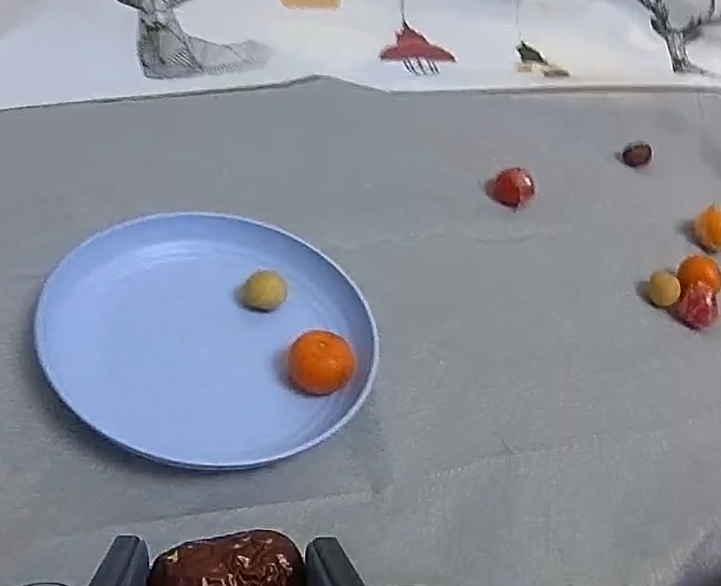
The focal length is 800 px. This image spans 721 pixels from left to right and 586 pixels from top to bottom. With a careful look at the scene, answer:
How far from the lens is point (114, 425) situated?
0.413 m

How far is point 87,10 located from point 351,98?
0.261m

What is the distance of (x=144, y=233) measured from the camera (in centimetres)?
50.4

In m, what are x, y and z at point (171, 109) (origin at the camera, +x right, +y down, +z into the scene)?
(-0.156, -0.157, 0.651)

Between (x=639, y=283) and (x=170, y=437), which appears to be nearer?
(x=170, y=437)

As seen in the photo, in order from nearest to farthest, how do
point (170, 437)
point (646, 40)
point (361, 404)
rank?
point (170, 437) → point (361, 404) → point (646, 40)

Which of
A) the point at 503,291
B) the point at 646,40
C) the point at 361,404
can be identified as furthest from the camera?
the point at 646,40

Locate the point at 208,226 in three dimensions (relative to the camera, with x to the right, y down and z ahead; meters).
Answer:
(-0.100, -0.045, 0.522)

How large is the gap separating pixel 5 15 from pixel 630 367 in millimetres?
601

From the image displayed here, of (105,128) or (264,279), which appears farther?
(105,128)

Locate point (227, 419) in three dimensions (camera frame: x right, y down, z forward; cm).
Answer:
(-7.3, 7.0, 43.5)

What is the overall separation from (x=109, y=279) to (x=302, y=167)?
20.0cm

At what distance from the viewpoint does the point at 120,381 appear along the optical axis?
1.428 feet

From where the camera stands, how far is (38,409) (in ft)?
1.339

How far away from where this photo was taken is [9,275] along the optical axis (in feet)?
1.557

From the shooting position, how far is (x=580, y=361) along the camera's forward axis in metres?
0.530

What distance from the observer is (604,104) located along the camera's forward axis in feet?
2.612

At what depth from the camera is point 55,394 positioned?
0.417 metres

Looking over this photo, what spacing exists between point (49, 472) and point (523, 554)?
25.8cm

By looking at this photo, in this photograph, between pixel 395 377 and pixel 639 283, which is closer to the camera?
pixel 395 377

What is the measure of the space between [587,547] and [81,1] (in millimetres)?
624

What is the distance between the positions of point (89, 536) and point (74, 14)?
1.685 ft

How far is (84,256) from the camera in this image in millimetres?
474
